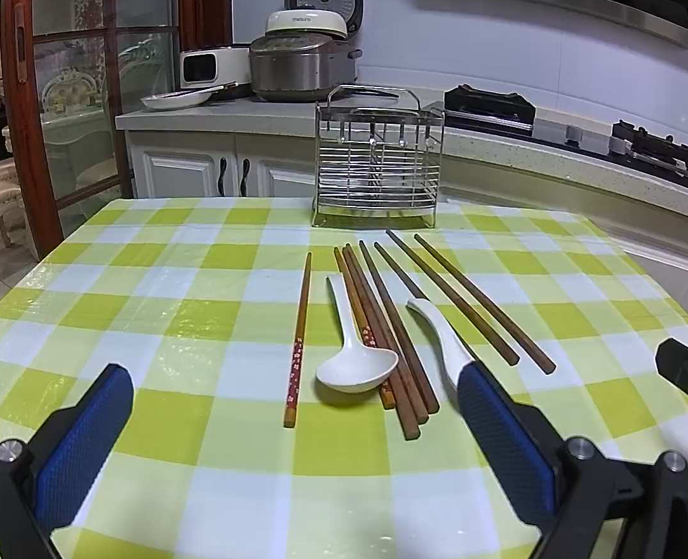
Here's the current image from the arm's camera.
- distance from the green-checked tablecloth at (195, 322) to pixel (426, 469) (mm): 216
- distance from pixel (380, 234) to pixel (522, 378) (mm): 260
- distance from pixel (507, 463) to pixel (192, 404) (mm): 210
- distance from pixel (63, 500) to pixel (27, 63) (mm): 1096
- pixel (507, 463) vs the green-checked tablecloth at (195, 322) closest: pixel (507, 463)
